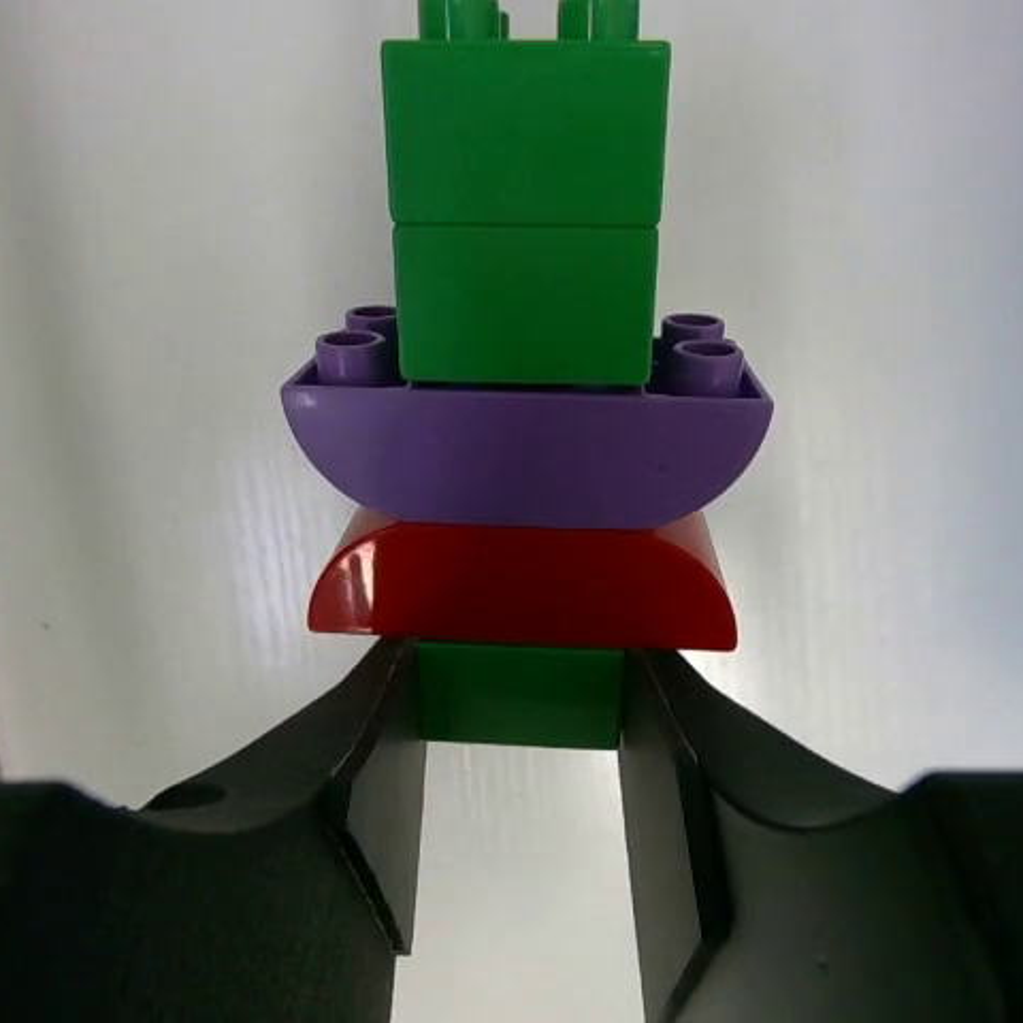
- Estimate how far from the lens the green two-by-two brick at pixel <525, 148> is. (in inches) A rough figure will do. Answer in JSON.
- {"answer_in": 4}
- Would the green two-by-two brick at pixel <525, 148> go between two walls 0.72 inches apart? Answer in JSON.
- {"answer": false}
